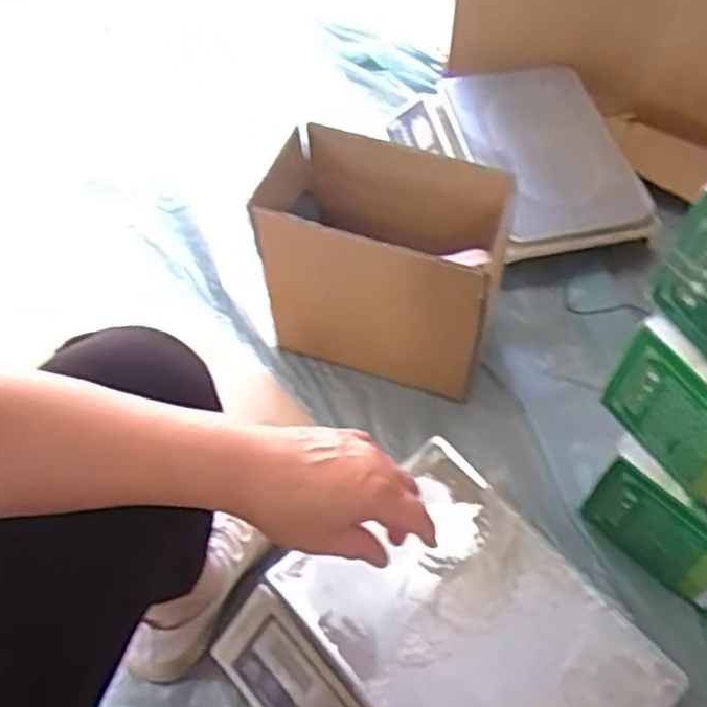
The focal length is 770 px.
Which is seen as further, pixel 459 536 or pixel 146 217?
pixel 146 217

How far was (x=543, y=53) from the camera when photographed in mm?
1265

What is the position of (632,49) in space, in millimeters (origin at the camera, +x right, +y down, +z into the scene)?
(471, -513, 1246)

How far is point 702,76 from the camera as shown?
3.988ft

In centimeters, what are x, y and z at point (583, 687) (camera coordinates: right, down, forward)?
(20.6, 29.7, 67.7)

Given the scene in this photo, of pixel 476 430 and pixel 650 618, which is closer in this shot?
pixel 650 618

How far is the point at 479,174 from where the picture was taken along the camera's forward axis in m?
0.840

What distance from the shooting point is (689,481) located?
0.710 metres

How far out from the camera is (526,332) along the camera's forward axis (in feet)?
3.371

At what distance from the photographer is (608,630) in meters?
0.701

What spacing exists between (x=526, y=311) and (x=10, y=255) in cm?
109.6

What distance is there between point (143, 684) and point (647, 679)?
1.598 feet

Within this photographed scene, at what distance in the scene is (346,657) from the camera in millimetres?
703

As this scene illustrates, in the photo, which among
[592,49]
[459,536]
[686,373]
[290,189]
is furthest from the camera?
[592,49]

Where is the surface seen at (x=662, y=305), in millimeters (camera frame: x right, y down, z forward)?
(283, -44, 678)

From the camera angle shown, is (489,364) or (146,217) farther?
(146,217)

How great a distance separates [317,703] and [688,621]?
0.402m

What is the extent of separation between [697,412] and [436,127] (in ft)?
2.158

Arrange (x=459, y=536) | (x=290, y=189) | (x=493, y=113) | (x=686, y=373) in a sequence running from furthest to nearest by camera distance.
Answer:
1. (x=493, y=113)
2. (x=290, y=189)
3. (x=459, y=536)
4. (x=686, y=373)

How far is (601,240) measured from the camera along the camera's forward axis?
105.2 cm

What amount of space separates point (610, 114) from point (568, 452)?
2.169 ft

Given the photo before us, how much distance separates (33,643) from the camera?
50.7 centimetres

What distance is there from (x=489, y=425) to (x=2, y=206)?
1.125 metres
